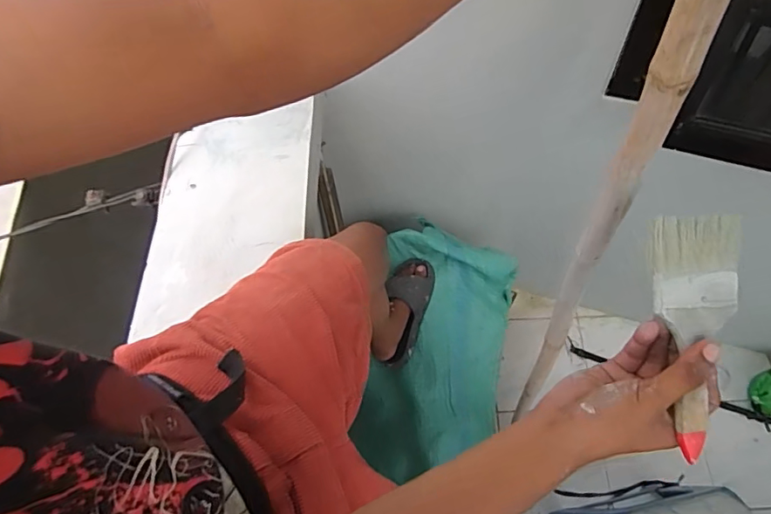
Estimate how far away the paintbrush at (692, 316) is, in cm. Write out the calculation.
Opposite edges: (694, 217), (694, 464)
Actual size parallel to the image plane ≈ 17.3 cm
Size in the image = 464 − 217 = 247 px
Focal length ≈ 510 px
Distance = focal length × actual size / size in the image = 510 × 17.3 / 247 = 35.7 cm
